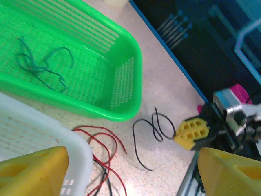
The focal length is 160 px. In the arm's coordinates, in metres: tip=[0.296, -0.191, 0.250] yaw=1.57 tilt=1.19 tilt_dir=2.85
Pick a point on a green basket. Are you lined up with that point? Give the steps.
Green basket: at (122, 73)
Where the gripper would land if lowered vertically: (49, 189)
Gap right in the picture ≈ 0.092 m
Gap up in the picture ≈ 0.263 m
Picture right, in the arm's axes = (cos(yaw), sin(yaw)) = (cos(1.57), sin(1.57)) = (0.001, 1.000)
Picture up, in the arm's axes = (-sin(yaw), cos(yaw)) = (-1.000, 0.001)
Move = gap right × picture right + gap up × picture up = 0.092 × (0.001, 1.000) + 0.263 × (-1.000, 0.001) = (-0.263, 0.092) m
Goal = tip + move = (0.296, -0.191) + (-0.263, 0.092) = (0.033, -0.099) m
Distance to move = √((-0.263)² + 0.092²) = 0.279 m
Lined up (within 0.02 m)? 0.279 ≥ 0.02, so no
